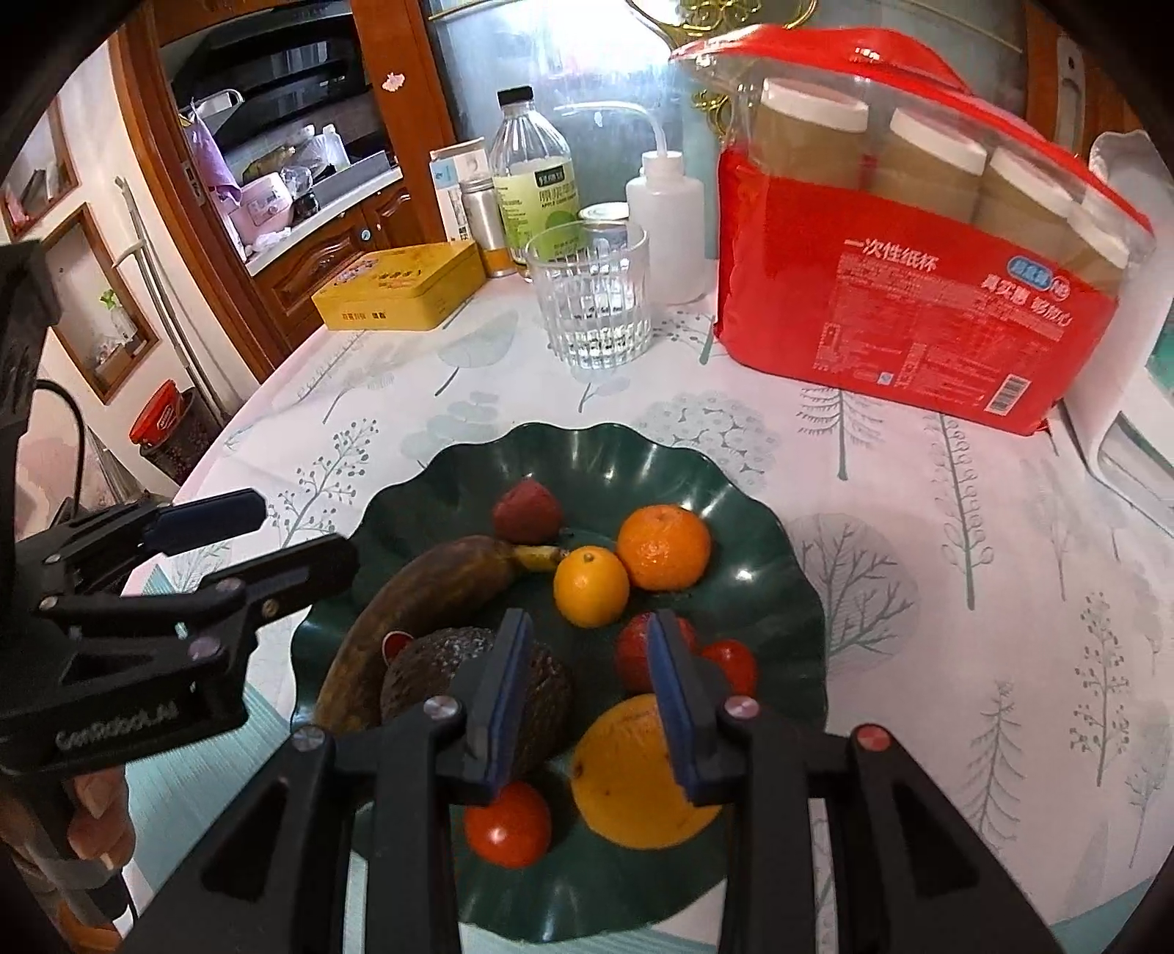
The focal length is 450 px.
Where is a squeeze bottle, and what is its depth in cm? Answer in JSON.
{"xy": [666, 203], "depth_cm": 27.7}
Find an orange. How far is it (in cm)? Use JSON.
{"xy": [662, 544], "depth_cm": 18.0}
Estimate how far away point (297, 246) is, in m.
0.918
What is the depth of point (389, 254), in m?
0.419
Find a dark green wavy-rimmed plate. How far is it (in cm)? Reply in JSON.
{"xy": [593, 886], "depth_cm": 12.4}
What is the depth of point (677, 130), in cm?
32.5
